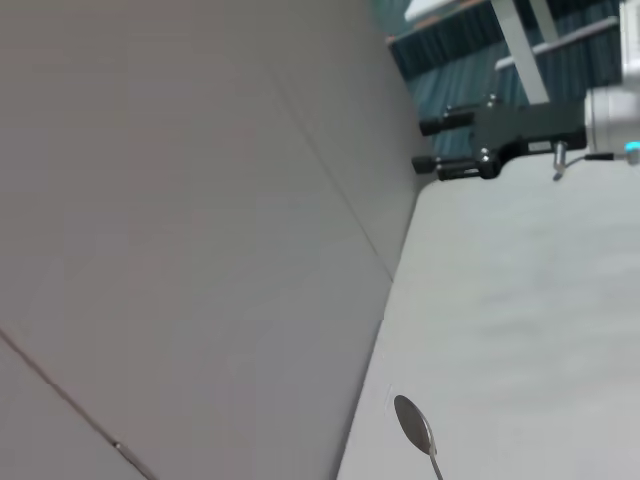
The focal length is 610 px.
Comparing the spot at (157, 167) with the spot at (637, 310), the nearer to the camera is the spot at (157, 167).
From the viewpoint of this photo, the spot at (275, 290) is 583 mm away.
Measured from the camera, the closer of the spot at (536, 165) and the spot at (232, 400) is the spot at (232, 400).
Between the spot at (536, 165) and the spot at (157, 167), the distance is 590 mm.
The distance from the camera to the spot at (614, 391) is 511 mm.
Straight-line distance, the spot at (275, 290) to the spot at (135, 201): 183 mm.
